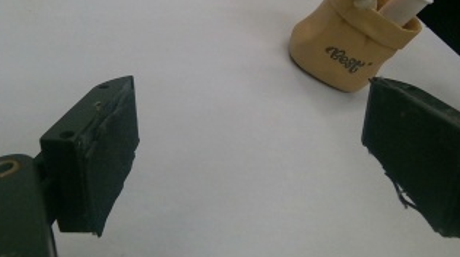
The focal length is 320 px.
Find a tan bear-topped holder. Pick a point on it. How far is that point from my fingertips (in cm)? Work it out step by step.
Where the fingertips would meet: pixel (246, 97), depth ≈ 11.2 cm
Tan bear-topped holder: pixel (345, 39), depth ≈ 25.5 cm
Forward = object depth - fingertip depth = 25.5 - 11.2 = 14.3 cm
Right of the fingertips ≈ 9.3 cm
Down from the fingertips ≈ -4.4 cm
Straight-line distance = √(forward² + right² + down²) = √(14.3² + 9.3² + (-4.4)²) = 17.6 cm
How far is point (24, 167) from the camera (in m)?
0.061
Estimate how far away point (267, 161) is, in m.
0.202
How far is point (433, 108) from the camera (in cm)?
7.6
